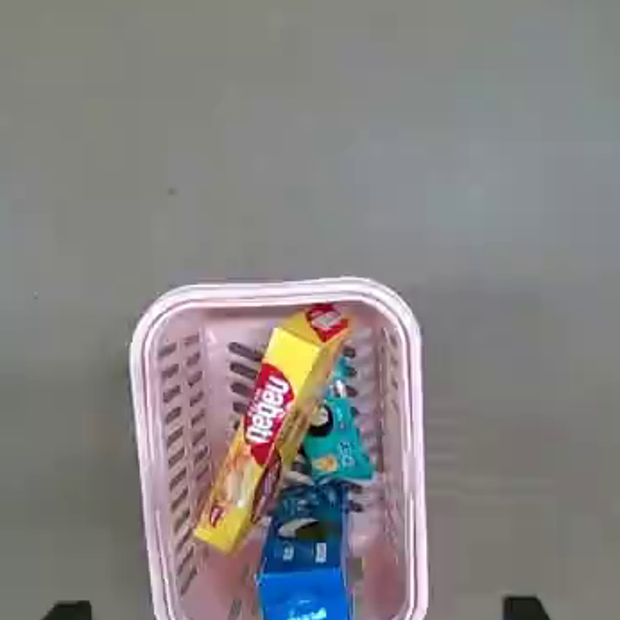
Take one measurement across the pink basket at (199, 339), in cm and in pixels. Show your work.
Real size: about 19.7 cm
Opposite edges: (142, 477), (421, 466)
Size in pixels = sqrt((421 - 142)^2 + (477 - 466)^2) = 279 px
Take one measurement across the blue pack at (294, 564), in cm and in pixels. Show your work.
Real size: about 6.1 cm
Opposite edges: (259, 566), (347, 562)
Size in pixels = sqrt((347 - 259)^2 + (566 - 562)^2) = 88 px
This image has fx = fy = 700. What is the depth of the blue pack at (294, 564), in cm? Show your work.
Depth = focal length * real size / size in pixels = 700 * 6.1 / 88 = 48.5 cm
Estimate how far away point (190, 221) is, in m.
0.614
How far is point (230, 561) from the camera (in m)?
0.626
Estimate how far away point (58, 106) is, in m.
0.601
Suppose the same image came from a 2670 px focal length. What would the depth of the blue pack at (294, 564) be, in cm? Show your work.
Depth = focal length * real size / size in pixels = 2670 * 6.1 / 88 = 185.1 cm
